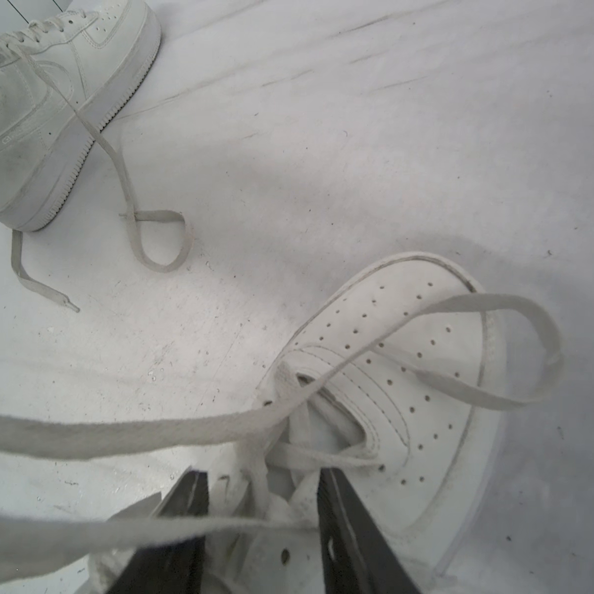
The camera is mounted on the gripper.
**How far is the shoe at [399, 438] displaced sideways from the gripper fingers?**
Right: 5.5 cm.

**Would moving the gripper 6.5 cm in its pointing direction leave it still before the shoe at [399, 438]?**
No.

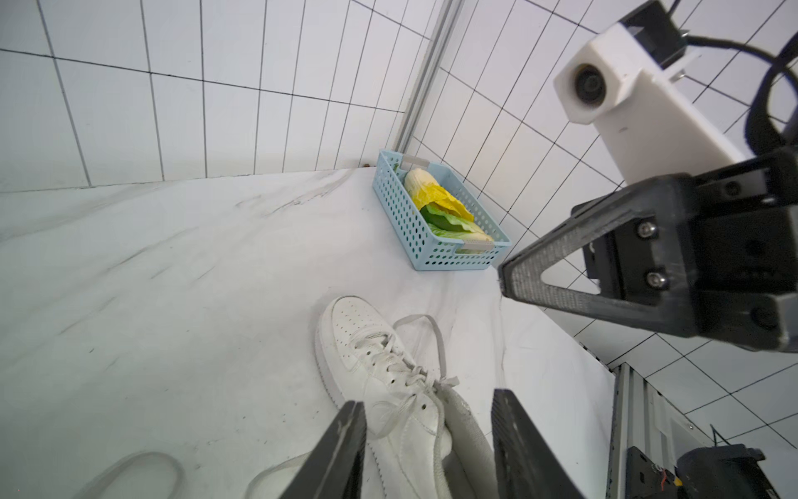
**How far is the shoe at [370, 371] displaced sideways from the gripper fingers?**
Left: 4.0 cm.

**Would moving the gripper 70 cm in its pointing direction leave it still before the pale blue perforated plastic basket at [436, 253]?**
No.

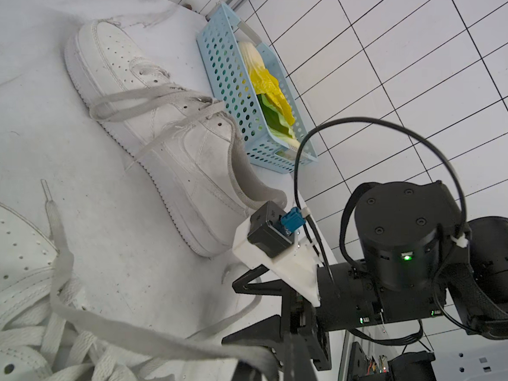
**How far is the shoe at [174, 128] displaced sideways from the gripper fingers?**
Left: 7.9 cm.

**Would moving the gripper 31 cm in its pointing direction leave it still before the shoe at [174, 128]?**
No.

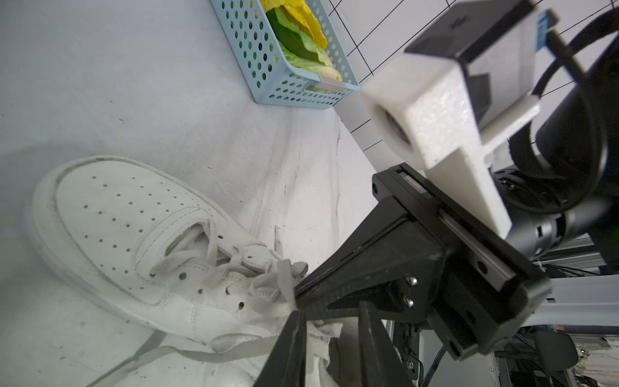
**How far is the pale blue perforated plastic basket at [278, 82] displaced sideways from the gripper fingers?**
Left: 5.5 cm.

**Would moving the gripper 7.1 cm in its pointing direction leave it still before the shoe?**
No.

